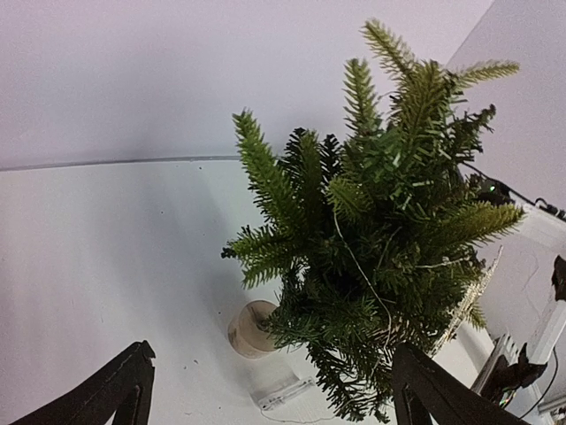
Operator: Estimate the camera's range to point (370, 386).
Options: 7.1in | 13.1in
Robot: 7.1in
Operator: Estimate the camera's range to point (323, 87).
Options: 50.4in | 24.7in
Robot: 24.7in
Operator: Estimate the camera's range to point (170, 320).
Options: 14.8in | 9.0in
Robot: 14.8in
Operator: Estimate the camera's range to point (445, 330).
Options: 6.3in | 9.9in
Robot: 6.3in
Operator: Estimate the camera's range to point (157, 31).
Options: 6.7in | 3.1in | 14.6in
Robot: 14.6in
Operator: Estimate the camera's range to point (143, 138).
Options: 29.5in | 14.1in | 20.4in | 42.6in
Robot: 20.4in
